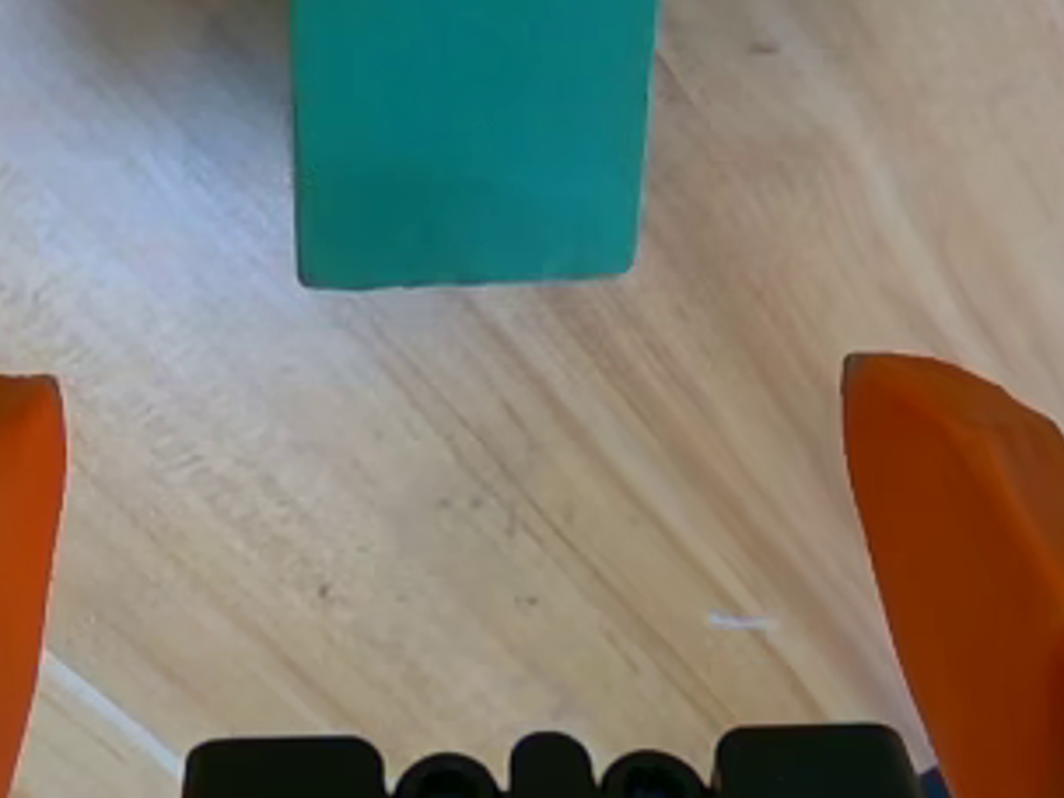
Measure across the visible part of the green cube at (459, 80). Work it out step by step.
Physical size ≈ 4.0 cm
Endpoints: (292, 80), (649, 80)
Size in the image = 649 - 292 = 357 px
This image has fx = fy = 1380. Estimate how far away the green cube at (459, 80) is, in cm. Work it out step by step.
Distance = focal length * physical size / size in the image = 1380 * 4.0 / 357 = 15.5 cm
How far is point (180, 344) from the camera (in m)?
0.21
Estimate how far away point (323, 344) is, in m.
0.21
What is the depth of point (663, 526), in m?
0.23
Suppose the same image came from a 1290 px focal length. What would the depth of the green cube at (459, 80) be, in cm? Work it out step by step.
Distance = focal length * physical size / size in the image = 1290 * 4.0 / 357 = 14.5 cm
